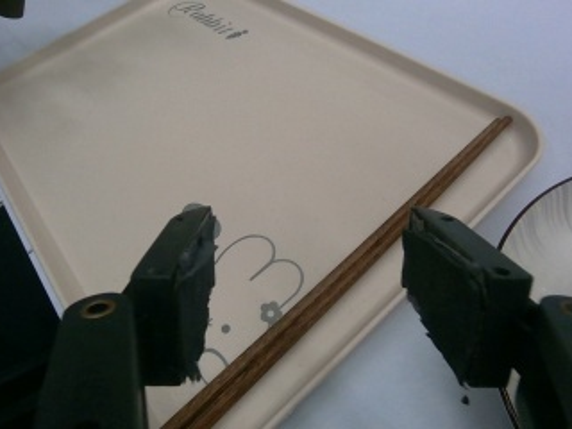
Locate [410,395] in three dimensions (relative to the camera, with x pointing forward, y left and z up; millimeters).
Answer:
(171, -54, -80)

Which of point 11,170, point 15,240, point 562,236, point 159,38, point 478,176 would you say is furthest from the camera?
point 159,38

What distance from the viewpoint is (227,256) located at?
217 millimetres

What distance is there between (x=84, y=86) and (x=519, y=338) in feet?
1.181

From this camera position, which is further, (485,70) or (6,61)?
(6,61)

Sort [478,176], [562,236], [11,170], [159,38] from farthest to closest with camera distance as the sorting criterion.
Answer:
[159,38]
[11,170]
[478,176]
[562,236]

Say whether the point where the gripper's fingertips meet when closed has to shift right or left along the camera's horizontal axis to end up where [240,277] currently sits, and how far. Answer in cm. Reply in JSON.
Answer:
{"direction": "left", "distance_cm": 3.1}

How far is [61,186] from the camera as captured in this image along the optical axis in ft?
0.869

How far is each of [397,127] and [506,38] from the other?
12.4 cm

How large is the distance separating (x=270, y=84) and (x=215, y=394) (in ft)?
0.713

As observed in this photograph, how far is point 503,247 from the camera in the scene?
0.546 ft

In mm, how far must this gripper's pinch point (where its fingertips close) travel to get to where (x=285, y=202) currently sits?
121

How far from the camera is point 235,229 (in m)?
0.227

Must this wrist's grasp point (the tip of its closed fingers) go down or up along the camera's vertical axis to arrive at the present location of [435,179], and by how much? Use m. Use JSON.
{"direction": "up", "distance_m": 0.026}

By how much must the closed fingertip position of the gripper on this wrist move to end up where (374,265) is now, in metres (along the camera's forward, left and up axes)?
(0.091, -0.040, -0.020)

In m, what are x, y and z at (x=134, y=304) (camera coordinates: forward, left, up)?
(0.069, 0.027, -0.016)

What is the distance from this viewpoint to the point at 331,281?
0.200m

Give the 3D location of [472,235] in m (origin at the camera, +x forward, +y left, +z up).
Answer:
(0.085, -0.041, -0.004)

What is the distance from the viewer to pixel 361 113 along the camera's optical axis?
26.5 cm

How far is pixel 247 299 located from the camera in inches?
7.95

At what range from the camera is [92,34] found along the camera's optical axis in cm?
36.9

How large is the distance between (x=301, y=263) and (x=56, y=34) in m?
0.357

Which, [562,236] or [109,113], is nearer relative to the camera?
[562,236]

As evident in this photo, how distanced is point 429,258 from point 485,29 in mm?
287

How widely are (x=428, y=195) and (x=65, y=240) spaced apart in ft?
0.722

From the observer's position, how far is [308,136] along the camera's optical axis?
25.9 centimetres

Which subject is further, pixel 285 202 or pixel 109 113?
pixel 109 113
